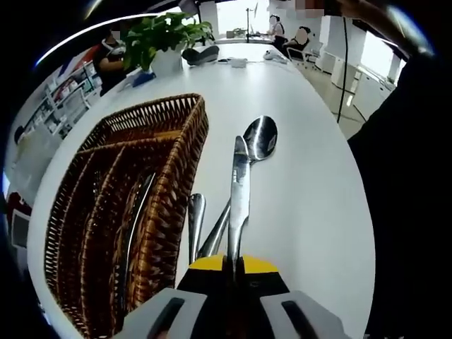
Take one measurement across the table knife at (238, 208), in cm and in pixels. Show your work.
Actual span ≈ 1.8 cm
Edge pixels: (230, 208), (248, 209)
Span in the image = √((248 − 230)² + (209 − 208)²) = 18 px
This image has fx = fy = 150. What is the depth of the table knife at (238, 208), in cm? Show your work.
Depth = focal length × actual span / span in the image = 150 × 1.8 / 18 = 15.0 cm
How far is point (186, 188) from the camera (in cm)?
14.8
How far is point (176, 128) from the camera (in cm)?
21.2
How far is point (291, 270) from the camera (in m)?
0.11
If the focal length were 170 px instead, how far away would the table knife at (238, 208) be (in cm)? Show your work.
Depth = focal length × actual span / span in the image = 170 × 1.8 / 18 = 17.0 cm
